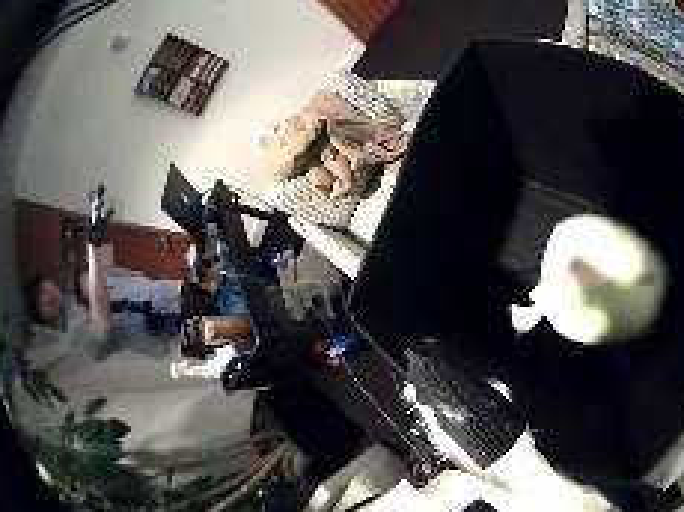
Input: how far between the spot at pixel (269, 123) and the spot at pixel (394, 126)
[A] 1.15 meters [B] 1.67 meters
Output: B
Input: Is the spot at pixel (269, 123) in front of the spot at pixel (515, 239), as seen from the camera?
[A] Yes [B] No
Output: B
Input: Does the spot at pixel (322, 144) sit beyond the 1.7 meters mark from the camera?
[A] No [B] Yes
Output: A
Input: Roughly how far is the spot at pixel (533, 406) from the spot at pixel (355, 135) in the actual scene?
[A] 3.12 meters [B] 1.68 meters [C] 0.91 meters [D] 5.77 meters
Output: C
Input: The spot at pixel (507, 382) to the spot at pixel (322, 144), how far?
[A] 0.86 meters [B] 0.56 meters
Output: A
Input: How much more remote from the camera is the spot at pixel (394, 126) than the spot at pixel (533, 406)?
[A] 1.18 meters [B] 2.71 meters [C] 0.78 meters [D] 1.79 meters
Output: C
